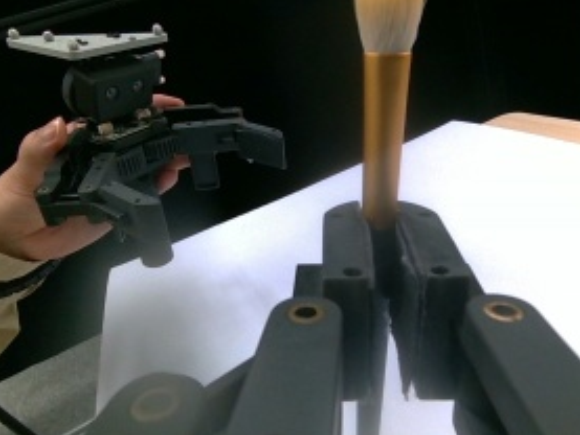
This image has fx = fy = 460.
Operator: Which one is more distant from the lens: the surface at (256, 239) or the surface at (122, 13)?
[A] the surface at (256, 239)
[B] the surface at (122, 13)
Robot: B
Operator: distance camera the surface at (380, 214)
[A] 85 mm
[B] 47 mm
[C] 27 mm
Robot: A
Operator: 1000 mm — is the surface at (411, 185) closer than that to the camera?
[A] Yes
[B] No
Robot: A
